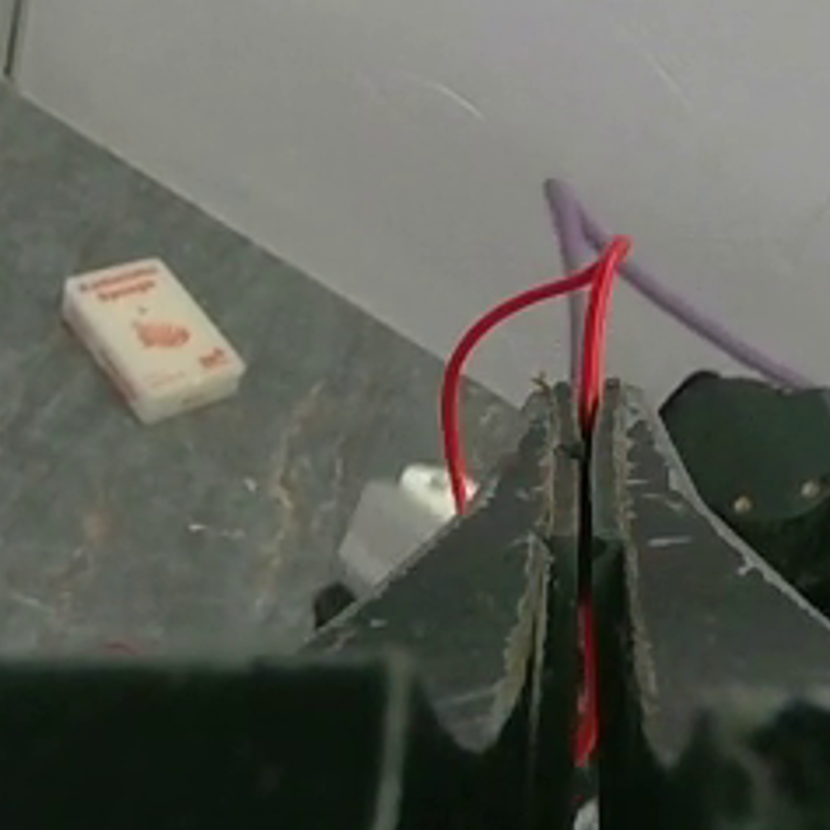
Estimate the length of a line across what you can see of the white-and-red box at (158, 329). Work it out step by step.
Real span ~ 7.3 cm
Opposite edges: (106, 369), (195, 302)
Span in the image = sqrt((195 - 106)**2 + (369 - 302)**2) = 111 px
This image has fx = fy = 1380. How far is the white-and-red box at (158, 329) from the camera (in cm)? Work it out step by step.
Depth = focal length * real span / span in the image = 1380 * 7.3 / 111 = 90.8 cm
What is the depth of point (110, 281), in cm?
88.1
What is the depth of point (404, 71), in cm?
94.1
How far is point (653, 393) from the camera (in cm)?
97.2
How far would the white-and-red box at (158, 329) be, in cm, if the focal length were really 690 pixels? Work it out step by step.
Depth = focal length * real span / span in the image = 690 * 7.3 / 111 = 45.4 cm
